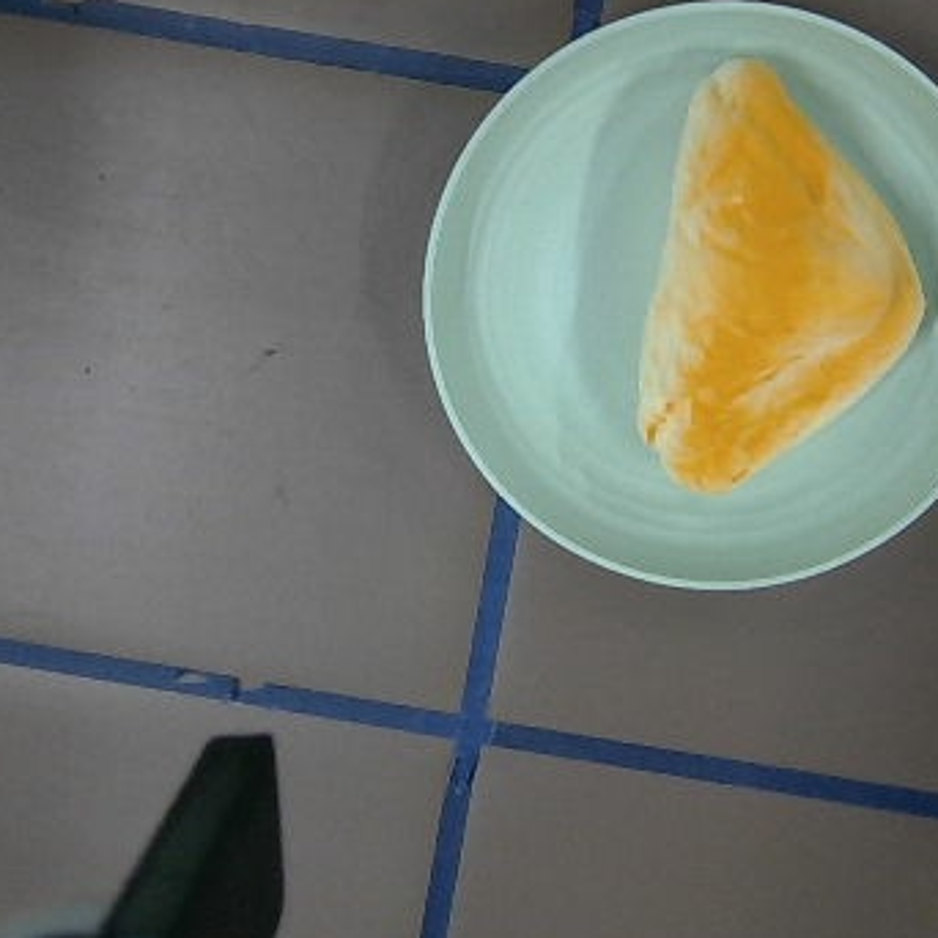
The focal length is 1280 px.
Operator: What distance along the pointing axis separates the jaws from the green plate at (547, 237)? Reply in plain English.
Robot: Roughly 28.9 cm ahead of the tips.
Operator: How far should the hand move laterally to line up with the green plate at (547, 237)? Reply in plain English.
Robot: 1.8 cm left, more or less.
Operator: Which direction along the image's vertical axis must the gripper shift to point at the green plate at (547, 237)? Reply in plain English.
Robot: Up, in its own frame.
